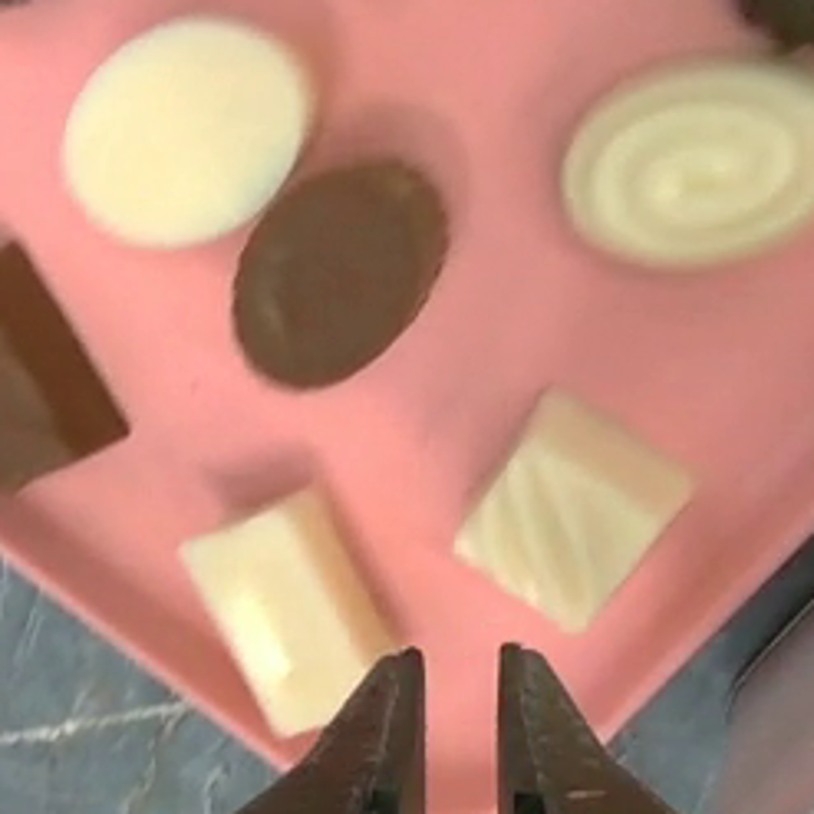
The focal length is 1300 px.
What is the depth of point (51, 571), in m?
0.218
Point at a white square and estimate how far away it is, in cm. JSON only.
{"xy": [578, 512], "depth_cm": 17.9}
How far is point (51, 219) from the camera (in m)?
0.201
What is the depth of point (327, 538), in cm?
20.1
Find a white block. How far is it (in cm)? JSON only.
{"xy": [285, 608], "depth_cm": 19.9}
